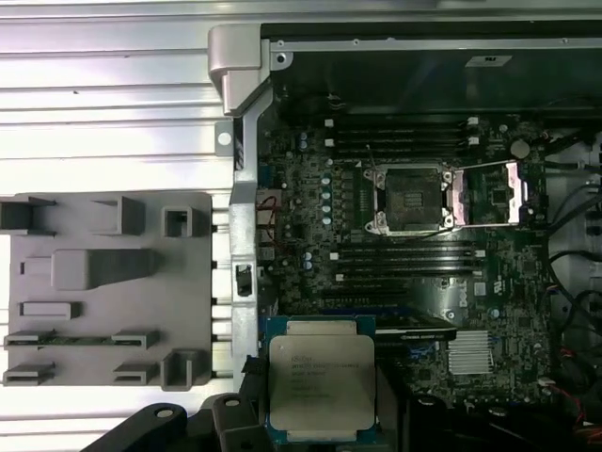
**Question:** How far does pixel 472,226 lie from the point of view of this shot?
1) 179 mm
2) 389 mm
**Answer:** 2

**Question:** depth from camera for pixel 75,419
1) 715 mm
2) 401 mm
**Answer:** 2

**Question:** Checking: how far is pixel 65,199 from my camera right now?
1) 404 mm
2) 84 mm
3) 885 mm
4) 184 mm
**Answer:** 1

